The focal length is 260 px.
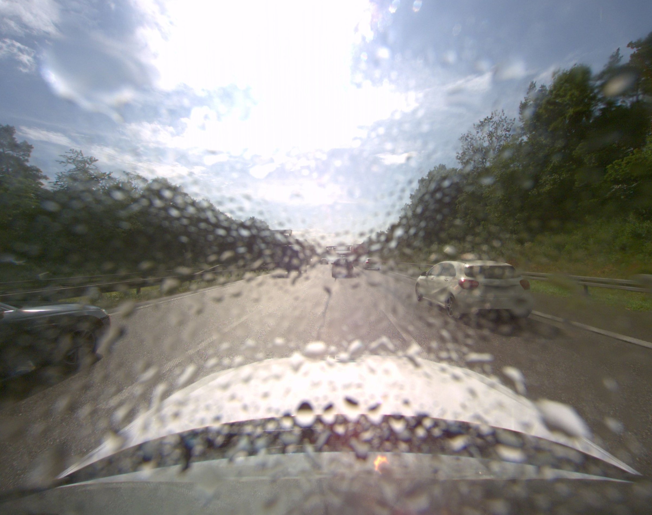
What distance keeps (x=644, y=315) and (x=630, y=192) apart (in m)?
12.7

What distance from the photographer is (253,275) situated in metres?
22.4

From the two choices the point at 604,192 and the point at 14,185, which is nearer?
the point at 604,192

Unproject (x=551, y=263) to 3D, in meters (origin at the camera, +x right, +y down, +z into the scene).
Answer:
(13.31, 0.37, 14.78)

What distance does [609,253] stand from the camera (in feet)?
39.9

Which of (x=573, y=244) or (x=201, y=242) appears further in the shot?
(x=201, y=242)

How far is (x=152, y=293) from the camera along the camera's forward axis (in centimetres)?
1087

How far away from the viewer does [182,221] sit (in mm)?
53597

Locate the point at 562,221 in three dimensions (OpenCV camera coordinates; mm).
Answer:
(17247, -2601, 18252)

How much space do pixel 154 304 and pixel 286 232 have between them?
129ft

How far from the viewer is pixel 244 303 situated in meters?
9.20

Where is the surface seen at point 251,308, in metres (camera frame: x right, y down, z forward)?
(-2.25, 1.54, 8.11)

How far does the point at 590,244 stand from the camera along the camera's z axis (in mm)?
13433

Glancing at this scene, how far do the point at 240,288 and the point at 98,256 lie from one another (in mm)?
37225

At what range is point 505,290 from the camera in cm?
524

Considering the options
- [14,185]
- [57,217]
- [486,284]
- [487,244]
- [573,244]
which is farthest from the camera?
[57,217]

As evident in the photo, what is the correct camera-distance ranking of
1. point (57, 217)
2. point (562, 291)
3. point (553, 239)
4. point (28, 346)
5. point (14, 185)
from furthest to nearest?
point (57, 217) → point (14, 185) → point (553, 239) → point (562, 291) → point (28, 346)

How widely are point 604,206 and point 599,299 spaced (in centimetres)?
1181

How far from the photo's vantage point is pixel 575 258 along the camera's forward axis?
13.9m

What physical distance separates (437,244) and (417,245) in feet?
62.5

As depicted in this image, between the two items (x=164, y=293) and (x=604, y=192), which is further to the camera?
(x=604, y=192)

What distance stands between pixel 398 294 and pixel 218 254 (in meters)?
73.2

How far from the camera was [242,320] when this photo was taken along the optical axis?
644 centimetres
